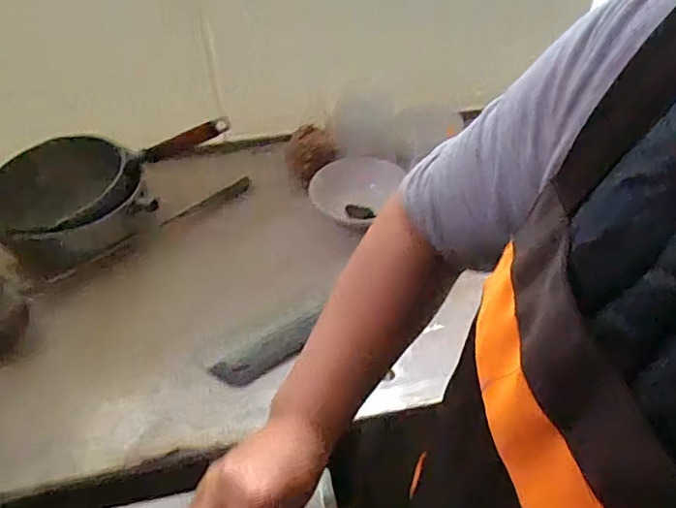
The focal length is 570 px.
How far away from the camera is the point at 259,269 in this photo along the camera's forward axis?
81.7cm

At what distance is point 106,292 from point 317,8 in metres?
0.519

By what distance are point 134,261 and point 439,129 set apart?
1.842ft

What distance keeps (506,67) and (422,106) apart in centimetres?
18.1

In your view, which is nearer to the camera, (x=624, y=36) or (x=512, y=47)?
(x=624, y=36)

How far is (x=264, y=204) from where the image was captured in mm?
856

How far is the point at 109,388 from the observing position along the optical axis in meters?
0.710

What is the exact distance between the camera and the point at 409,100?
948mm

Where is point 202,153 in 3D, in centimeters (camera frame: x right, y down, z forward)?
(-21.4, -15.9, 90.8)

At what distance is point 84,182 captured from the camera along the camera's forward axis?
85.5 centimetres

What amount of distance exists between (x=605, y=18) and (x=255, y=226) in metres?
0.636

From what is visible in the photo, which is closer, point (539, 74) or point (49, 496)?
point (539, 74)

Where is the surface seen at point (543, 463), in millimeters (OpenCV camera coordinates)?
(83, 85, 232)

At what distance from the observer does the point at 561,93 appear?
0.267 metres

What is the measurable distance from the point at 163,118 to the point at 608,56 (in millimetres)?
905

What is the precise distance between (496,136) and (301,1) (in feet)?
1.952

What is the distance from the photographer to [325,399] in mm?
399

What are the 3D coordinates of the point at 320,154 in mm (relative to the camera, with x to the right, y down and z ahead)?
(-27, -152, 876)

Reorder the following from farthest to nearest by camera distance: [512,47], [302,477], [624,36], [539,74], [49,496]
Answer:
[512,47]
[49,496]
[302,477]
[539,74]
[624,36]

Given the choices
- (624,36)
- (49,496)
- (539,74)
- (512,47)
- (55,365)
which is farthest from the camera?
(512,47)

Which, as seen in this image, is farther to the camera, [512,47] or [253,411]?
[512,47]

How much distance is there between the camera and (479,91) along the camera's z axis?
3.315 ft

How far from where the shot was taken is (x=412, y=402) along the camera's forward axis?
624mm
